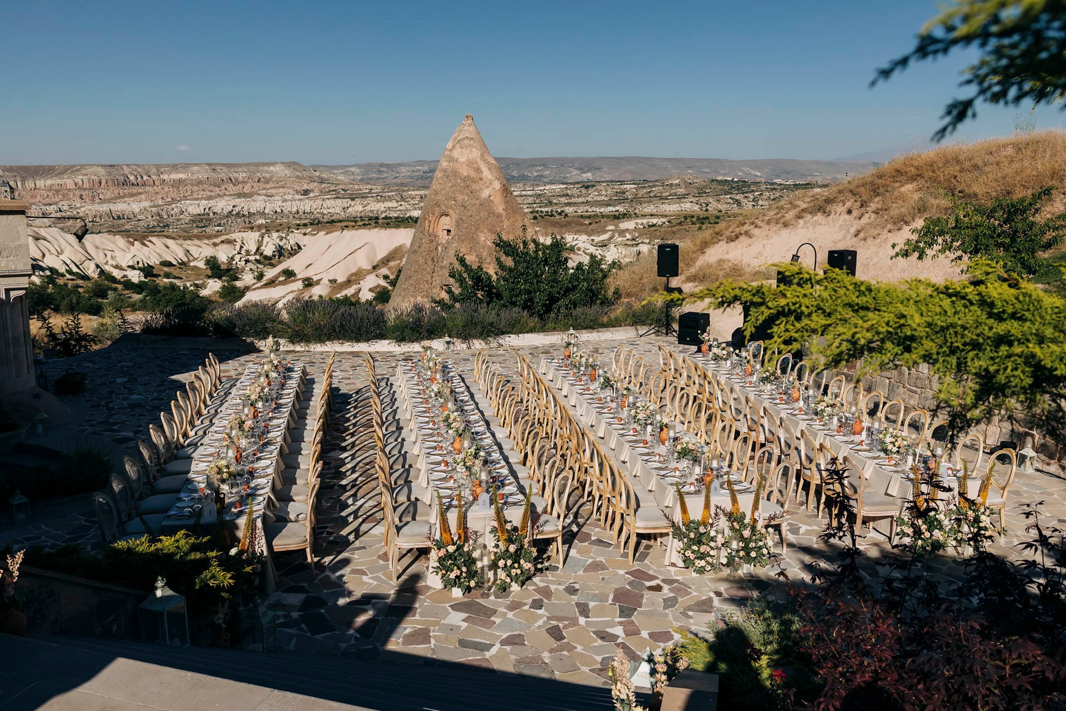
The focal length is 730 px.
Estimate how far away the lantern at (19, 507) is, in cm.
795.3
